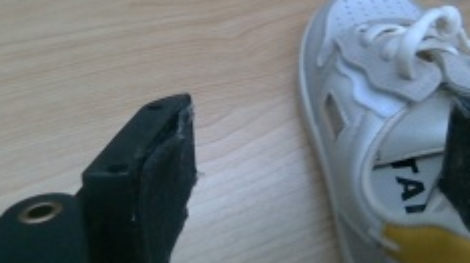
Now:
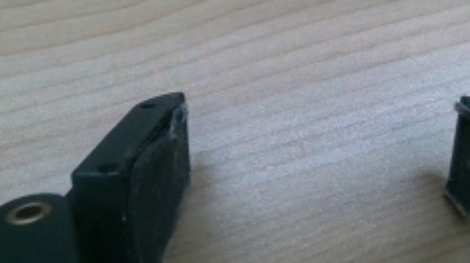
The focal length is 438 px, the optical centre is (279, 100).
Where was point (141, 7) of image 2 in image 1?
[226, 139]
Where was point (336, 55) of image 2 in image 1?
hidden
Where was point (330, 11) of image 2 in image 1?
hidden
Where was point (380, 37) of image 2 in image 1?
hidden
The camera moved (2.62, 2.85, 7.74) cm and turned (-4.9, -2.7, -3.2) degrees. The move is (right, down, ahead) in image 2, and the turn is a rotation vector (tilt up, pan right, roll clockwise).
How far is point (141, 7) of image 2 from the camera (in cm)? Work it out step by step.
In image 1: (226, 139)
Lens distortion: small
Without the rotation = (226, 139) rotated by (4.9, 2.7, 3.2) degrees = (246, 99)
Shift in x = 246 − 141 = 105 px
Pixels from centre = 246 − 279 = -33 px
Depth = (focal length × move right − pixels from centre × move ahead) ÷ shift = (438 × 2.62 − (-33) × 7.74) ÷ 105 = (1147.56 − (-255.42)) ÷ 105 = 1402.98 ÷ 105 = 13.4 cm
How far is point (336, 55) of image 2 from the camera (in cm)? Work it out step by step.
In image 1: hidden, so can't triangulate
Depth by eye ≈ 12.5 cm
